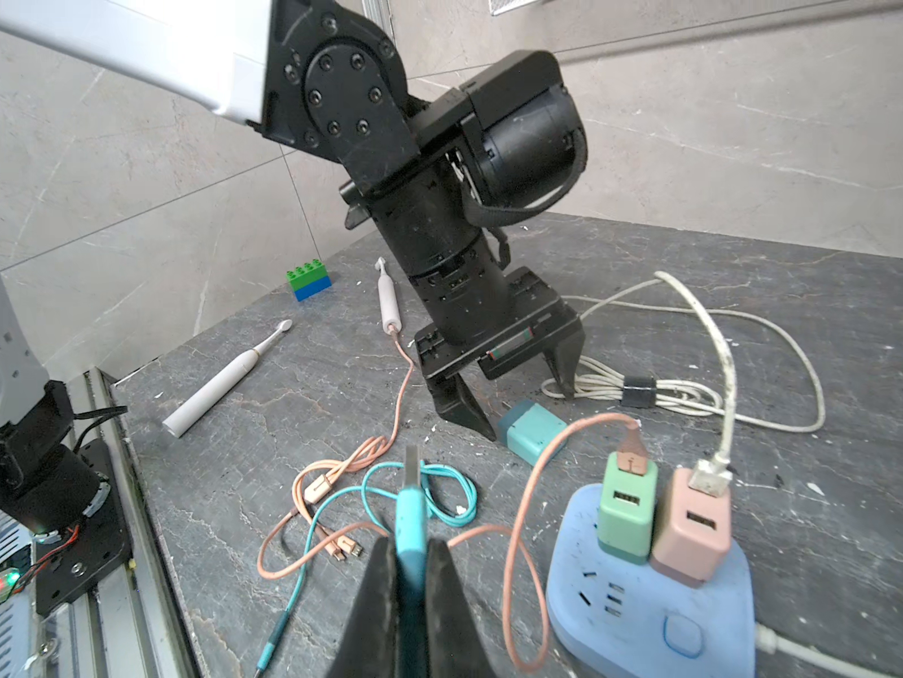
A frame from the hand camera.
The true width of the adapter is 4.1 centimetres.
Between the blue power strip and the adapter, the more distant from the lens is the adapter.
